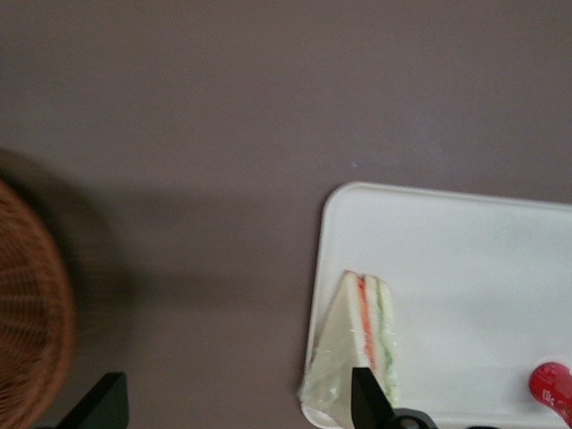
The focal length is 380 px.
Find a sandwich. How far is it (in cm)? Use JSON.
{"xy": [361, 334], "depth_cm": 34.8}
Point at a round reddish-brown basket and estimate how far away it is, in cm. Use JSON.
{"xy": [18, 315], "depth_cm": 35.8}
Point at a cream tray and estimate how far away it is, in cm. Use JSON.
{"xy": [471, 267], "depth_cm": 40.2}
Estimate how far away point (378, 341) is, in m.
0.351
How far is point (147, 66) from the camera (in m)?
0.344
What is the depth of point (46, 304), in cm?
32.0
